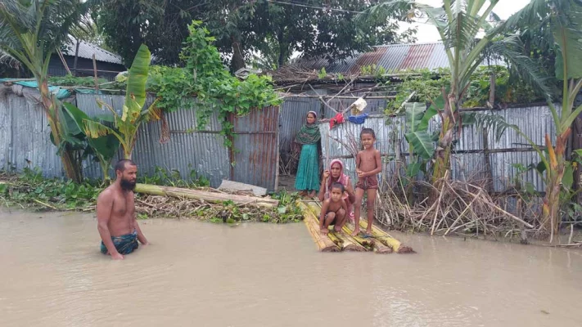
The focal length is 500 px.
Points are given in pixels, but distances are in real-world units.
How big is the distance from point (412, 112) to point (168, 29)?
9.04 meters

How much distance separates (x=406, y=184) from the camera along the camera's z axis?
834 cm

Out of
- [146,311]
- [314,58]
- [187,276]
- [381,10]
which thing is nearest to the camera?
[146,311]

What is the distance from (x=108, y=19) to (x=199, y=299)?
12.6m

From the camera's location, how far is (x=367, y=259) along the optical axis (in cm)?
596

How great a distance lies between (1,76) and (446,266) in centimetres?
1565

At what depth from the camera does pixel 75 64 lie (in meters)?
17.3

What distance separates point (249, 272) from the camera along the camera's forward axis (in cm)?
545

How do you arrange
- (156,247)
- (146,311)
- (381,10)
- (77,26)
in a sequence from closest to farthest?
(146,311)
(156,247)
(381,10)
(77,26)

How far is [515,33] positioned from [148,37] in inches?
425

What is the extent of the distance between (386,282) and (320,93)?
8.02 metres

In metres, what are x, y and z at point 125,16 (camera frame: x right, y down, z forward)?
(-4.76, -4.23, 14.31)

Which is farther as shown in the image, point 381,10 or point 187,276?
point 381,10

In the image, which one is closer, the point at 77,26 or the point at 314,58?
the point at 77,26

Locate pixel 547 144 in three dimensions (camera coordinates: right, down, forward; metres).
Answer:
(3.67, -0.28, 7.12)

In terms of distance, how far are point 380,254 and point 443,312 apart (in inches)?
70.3

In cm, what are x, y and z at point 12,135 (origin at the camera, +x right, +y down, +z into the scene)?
(-607, -62, 1085)

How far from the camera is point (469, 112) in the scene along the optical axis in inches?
314

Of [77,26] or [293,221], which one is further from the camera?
[77,26]

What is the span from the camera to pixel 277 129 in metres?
9.88

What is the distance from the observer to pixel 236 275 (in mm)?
5312

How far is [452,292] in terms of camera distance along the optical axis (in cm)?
493

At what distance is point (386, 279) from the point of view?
206 inches
